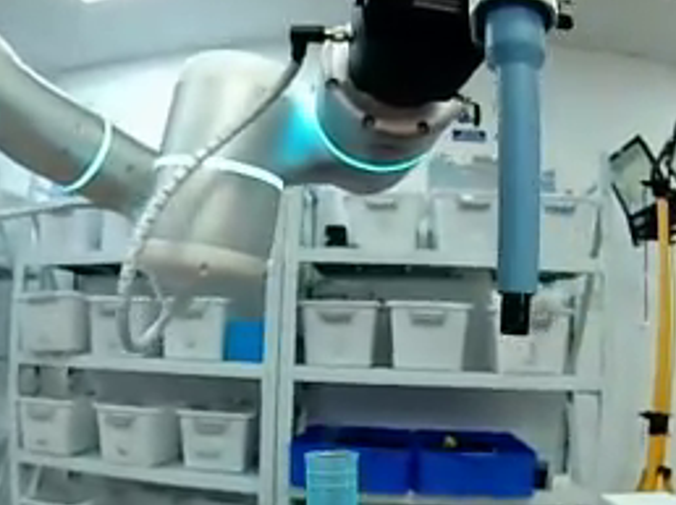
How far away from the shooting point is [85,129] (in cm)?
58.8

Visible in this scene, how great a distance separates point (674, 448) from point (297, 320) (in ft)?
5.963

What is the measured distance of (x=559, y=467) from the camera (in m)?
2.181

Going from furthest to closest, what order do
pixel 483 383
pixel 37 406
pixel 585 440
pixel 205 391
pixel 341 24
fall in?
pixel 341 24 > pixel 205 391 > pixel 585 440 > pixel 37 406 > pixel 483 383

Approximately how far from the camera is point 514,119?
0.133 meters

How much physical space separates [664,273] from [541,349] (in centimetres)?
53.5

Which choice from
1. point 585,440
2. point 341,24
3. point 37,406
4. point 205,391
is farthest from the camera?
point 341,24

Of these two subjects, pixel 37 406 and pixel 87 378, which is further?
pixel 87 378

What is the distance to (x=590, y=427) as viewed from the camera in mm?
2118

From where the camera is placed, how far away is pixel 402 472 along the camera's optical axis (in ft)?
5.611

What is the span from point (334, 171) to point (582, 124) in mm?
2448

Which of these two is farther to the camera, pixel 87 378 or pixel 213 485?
pixel 87 378

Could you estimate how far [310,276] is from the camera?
218.4 cm

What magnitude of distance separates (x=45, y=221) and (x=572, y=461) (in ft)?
8.208

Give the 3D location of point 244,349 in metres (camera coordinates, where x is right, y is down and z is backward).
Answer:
(-0.339, 0.347, -1.971)

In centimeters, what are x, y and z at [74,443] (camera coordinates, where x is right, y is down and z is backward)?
(-107.3, 73.3, -195.6)

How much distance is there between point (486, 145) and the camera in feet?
8.248

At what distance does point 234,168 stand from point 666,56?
2.957 meters

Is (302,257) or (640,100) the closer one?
(302,257)

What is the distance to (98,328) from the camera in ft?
6.659

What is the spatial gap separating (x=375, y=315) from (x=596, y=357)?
1010mm

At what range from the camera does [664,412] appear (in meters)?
1.626

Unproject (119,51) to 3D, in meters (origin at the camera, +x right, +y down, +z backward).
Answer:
(-1.215, -1.193, -2.840)
